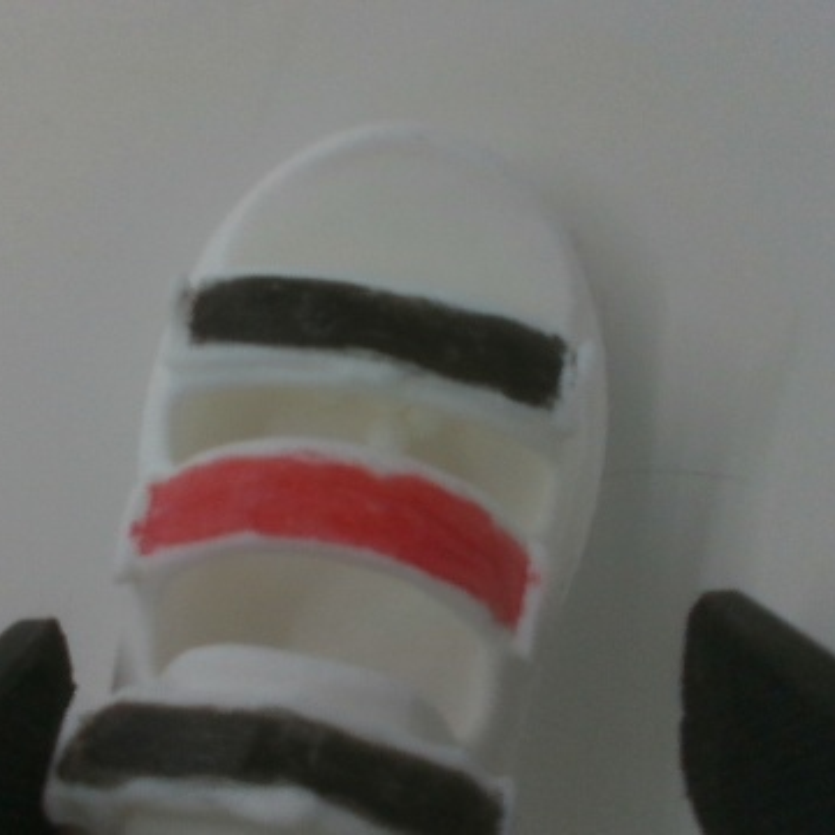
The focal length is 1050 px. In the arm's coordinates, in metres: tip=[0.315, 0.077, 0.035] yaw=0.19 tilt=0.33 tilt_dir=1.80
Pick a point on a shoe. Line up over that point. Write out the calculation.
Shoe: pixel (367, 485)
Spot straight below the gripper: (390, 692)
Error right in the image ≈ -0.002 m
Error up in the image ≈ 0.026 m
Image right, in the arm's axes = (cos(yaw), sin(yaw)) = (cos(0.19), sin(0.19)) = (0.982, 0.189)
Image up, in the arm's axes = (-sin(yaw), cos(yaw)) = (-0.189, 0.982)
Move = error right × image right + error up × image up = -0.002 × (0.982, 0.189) + 0.026 × (-0.189, 0.982) = (-0.007, 0.025) m
Target = tip + move = (0.315, 0.077) + (-0.007, 0.025) = (0.308, 0.102) m
Distance to move = √((-0.007)² + 0.025²) = 0.026 m
Lined up before the move (within 0.02 m)? 0.026 ≥ 0.02, so no
